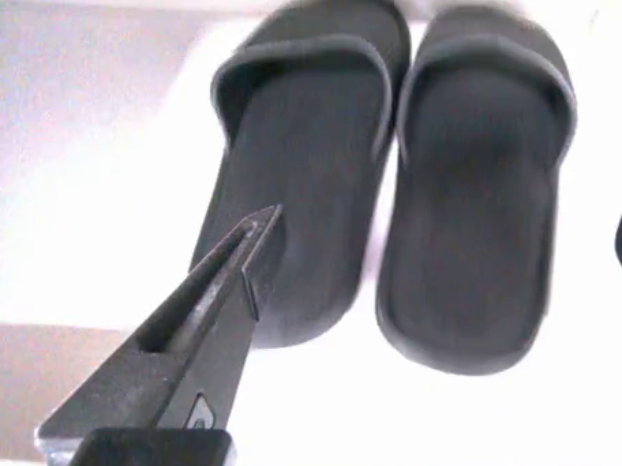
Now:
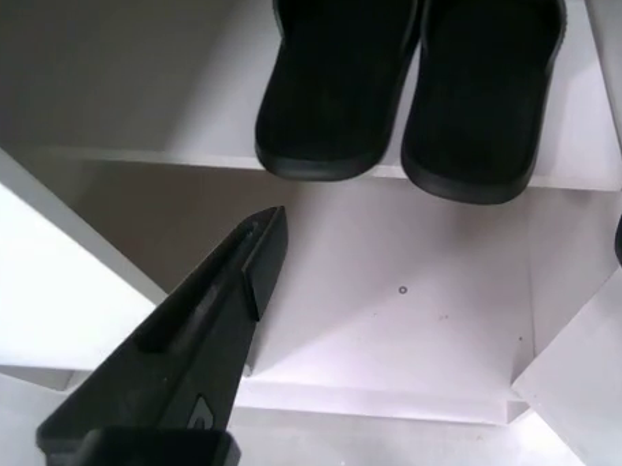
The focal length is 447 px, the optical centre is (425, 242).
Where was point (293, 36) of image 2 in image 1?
[240, 137]
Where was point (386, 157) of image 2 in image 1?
[358, 300]
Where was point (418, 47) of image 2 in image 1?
[397, 141]
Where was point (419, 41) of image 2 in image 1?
[398, 135]
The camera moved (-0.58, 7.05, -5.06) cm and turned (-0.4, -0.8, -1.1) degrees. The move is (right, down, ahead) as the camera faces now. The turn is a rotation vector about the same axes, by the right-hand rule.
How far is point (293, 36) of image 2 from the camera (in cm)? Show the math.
Match in image 1: (240, 137)
Lens distortion: small
Without the rotation = (240, 137) rotated by (0.4, 0.8, 1.1) degrees = (249, 131)
Shift in y = 131 - 36 = 95 px
Pixels from centre = 131 - 242 = -111 px
Depth = (focal length * move down - pixels from centre * move ahead) / shift = (447 * 7.05 - (-111) * (-5.06)) / 95 = (3151.35 - 561.66) / 95 = 2589.69 / 95 = 27.3 cm
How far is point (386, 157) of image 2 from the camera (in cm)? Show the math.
Match in image 1: (358, 300)
Lens distortion: small
Without the rotation = (358, 300) rotated by (0.4, 0.8, 1.1) degrees = (363, 295)
Shift in y = 295 - 157 = 138 px
Pixels from centre = 295 - 242 = 53 px
Depth = (focal length * move down - pixels from centre * move ahead) / shift = (447 * 7.05 - 53 * (-5.06)) / 138 = (3151.35 - (-268.18)) / 138 = 3419.53 / 138 = 24.8 cm
